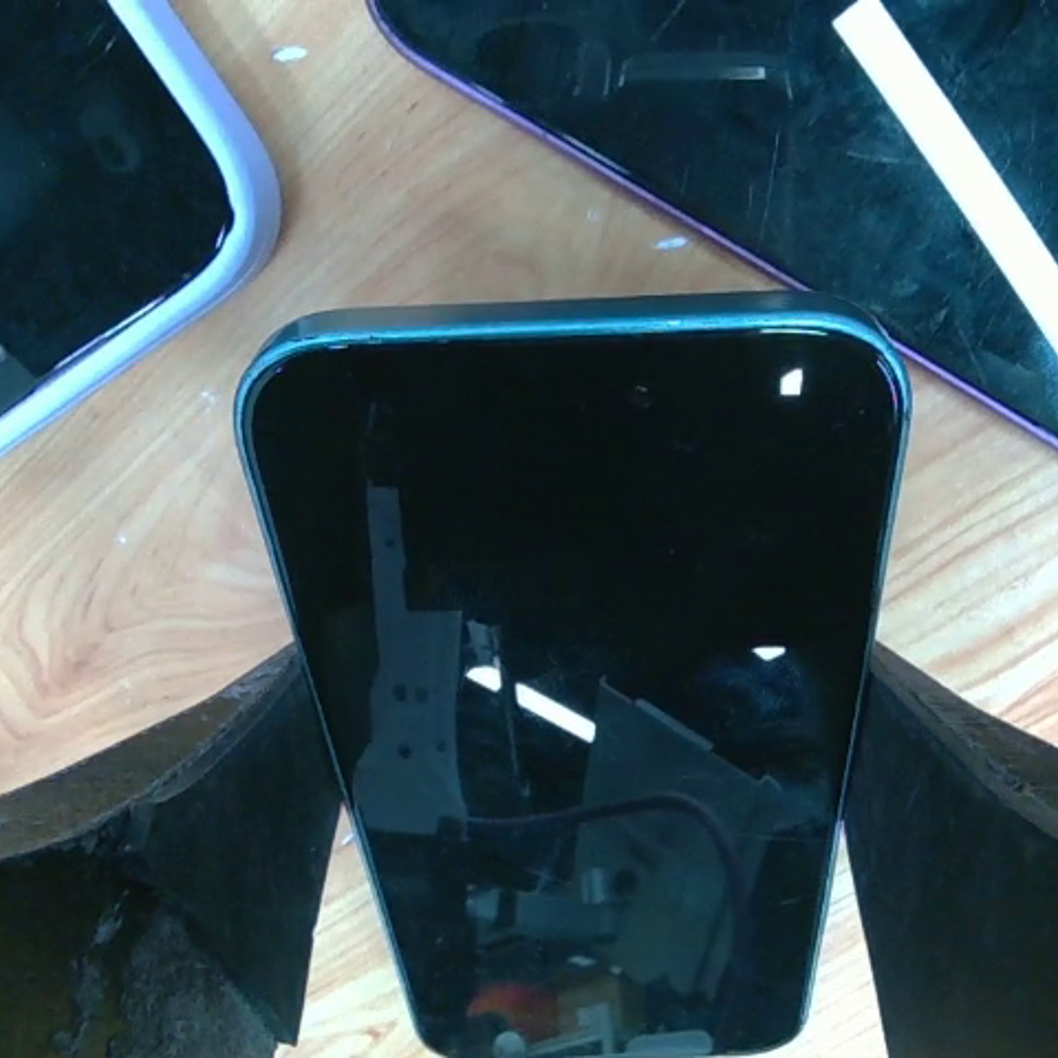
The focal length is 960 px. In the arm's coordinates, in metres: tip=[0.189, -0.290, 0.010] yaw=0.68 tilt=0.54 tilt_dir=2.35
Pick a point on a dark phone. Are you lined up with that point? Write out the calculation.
Dark phone: at (571, 486)
Spot straight below the gripper: (596, 650)
Error right in the picture ≈ -0.001 m
Error up in the picture ≈ 0.037 m
Picture right, in the arm's axes = (cos(yaw), sin(yaw)) = (cos(0.68), sin(0.68)) = (0.778, 0.629)
Picture up, in the arm's axes = (-sin(yaw), cos(yaw)) = (-0.629, 0.778)
Move = error right × picture right + error up × picture up = -0.001 × (0.778, 0.629) + 0.037 × (-0.629, 0.778) = (-0.024, 0.028) m
New position = tip + move = (0.189, -0.290) + (-0.024, 0.028) = (0.165, -0.262) m
Length of the move = √((-0.024)² + 0.028²) = 0.037 m
Lined up (within 0.02 m)? 0.037 ≥ 0.02, so no
